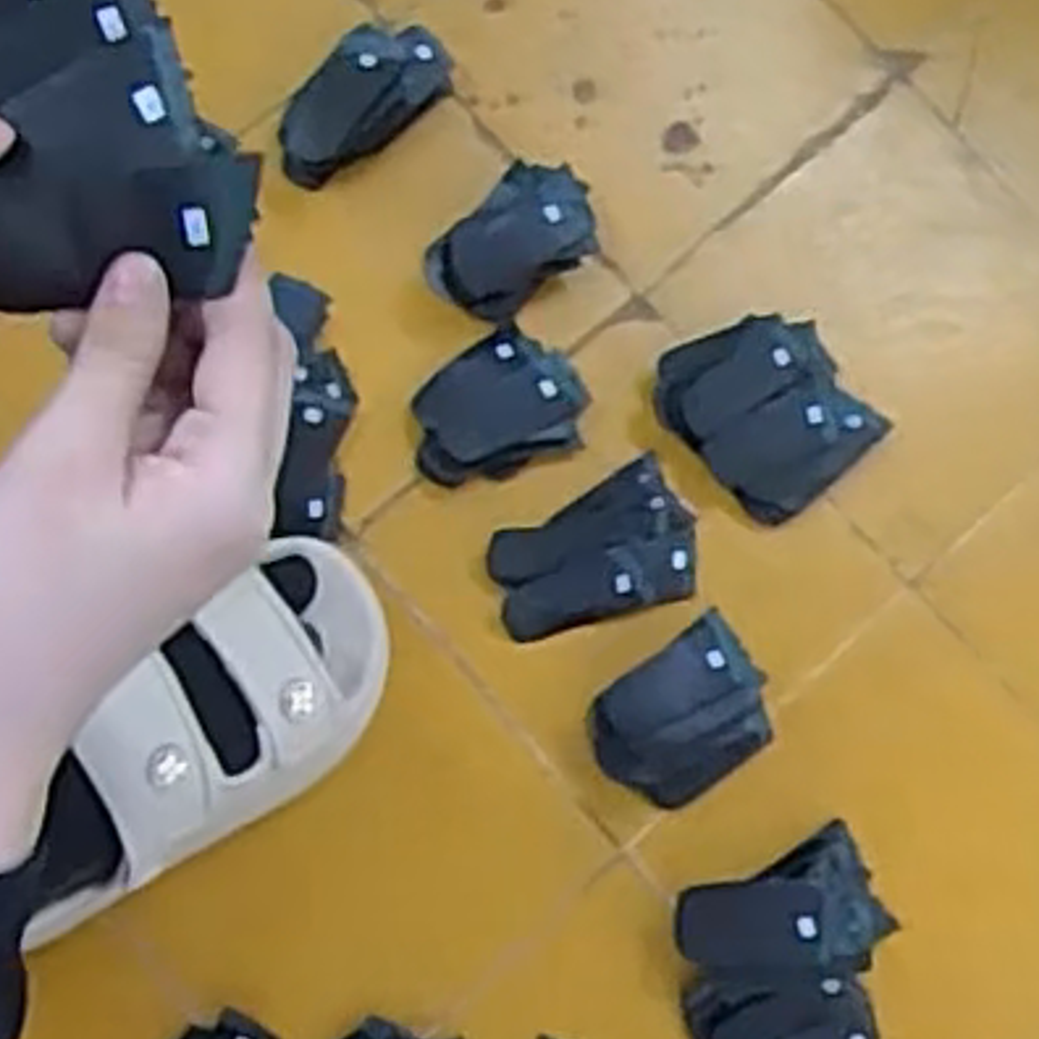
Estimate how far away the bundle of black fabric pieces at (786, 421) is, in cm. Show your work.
Endpoints: (674, 347), (813, 503)
True size: about 10.8 cm
Apparent size = sqrt((813 - 674)^2 + (503 - 347)^2) = 209 px
Focal length: about 1610 px
Distance from the camera = focal length * true size / apparent size = 1610 * 10.8 / 209 = 83.2 cm
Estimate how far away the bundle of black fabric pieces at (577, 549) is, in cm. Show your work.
Endpoints: (489, 578), (695, 519)
True size: about 10.5 cm
Apparent size = sqrt((695 - 489)^2 + (578 - 519)^2) = 214 px
Distance from the camera = focal length * true size / apparent size = 1610 * 10.5 / 214 = 79.0 cm
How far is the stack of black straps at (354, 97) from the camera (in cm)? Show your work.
Endpoints: (282, 171), (436, 36)
True size: about 10.8 cm
Apparent size = sqrt((436 - 282)^2 + (171 - 36)^2) = 205 px
Distance from the camera = focal length * true size / apparent size = 1610 * 10.8 / 205 = 84.8 cm
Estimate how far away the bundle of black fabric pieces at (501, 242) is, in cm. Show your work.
Endpoints: (453, 305), (581, 180)
True size: about 9.2 cm
Apparent size = sqrt((581 - 453)^2 + (305 - 180)^2) = 179 px
Distance from the camera = focal length * true size / apparent size = 1610 * 9.2 / 179 = 82.7 cm
